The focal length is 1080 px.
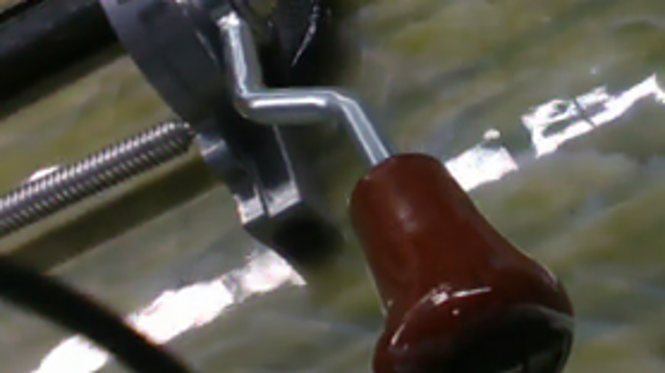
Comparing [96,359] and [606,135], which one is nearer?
[606,135]

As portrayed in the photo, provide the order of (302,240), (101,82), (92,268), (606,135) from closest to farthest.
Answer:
(606,135), (302,240), (92,268), (101,82)

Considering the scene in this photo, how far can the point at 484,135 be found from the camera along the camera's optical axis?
0.395 metres

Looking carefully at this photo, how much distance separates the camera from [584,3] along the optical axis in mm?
404

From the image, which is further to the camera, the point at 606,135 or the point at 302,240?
the point at 302,240

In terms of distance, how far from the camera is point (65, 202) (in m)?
0.437

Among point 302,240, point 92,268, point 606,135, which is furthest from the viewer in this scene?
point 92,268

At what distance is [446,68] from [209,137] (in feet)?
0.312

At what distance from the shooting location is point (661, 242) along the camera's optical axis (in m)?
0.343

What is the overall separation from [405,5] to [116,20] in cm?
12.3

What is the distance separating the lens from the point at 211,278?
0.413 meters

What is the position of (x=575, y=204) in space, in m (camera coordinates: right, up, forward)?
(0.083, -0.006, 0.364)

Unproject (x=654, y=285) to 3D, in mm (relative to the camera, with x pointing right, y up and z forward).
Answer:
(103, -32, 337)

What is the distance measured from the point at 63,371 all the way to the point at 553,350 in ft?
0.840

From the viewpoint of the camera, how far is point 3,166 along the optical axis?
1.608ft

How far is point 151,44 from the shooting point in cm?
36.9

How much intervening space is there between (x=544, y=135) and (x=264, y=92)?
0.332 feet

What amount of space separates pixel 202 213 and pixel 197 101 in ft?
0.221

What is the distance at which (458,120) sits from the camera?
403mm

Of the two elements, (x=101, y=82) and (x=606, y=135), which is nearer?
(x=606, y=135)

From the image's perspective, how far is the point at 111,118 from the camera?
479 mm

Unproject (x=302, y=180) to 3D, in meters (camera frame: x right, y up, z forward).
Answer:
(-0.011, 0.002, 0.418)

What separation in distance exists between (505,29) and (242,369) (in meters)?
0.160
